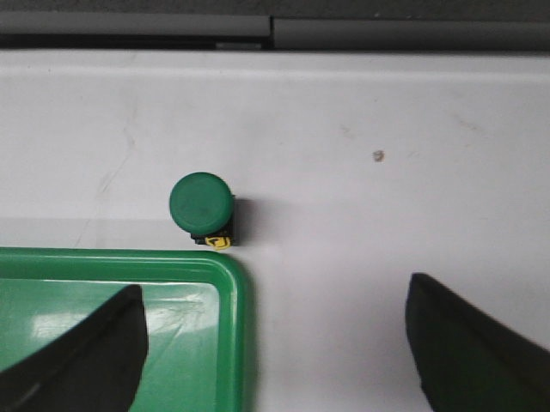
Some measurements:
**Would the green tray at (x=52, y=287) be on the right or left hand side of a person looking over the camera's shoulder?**
Left

**To centre the green tray at (x=52, y=287), which direction would be counterproductive to pan, right or left?**
Right

